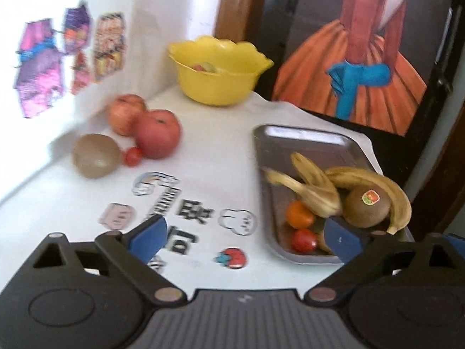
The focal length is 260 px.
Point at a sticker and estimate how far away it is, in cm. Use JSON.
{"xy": [239, 221], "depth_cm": 28.9}
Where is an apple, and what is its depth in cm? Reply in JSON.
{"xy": [158, 128], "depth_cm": 33.2}
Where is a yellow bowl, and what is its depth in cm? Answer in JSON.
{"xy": [239, 64], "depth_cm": 60.6}
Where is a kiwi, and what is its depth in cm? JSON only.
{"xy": [366, 205], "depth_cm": 28.8}
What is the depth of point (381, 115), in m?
0.925
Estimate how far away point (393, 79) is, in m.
0.847
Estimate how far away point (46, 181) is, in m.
0.254
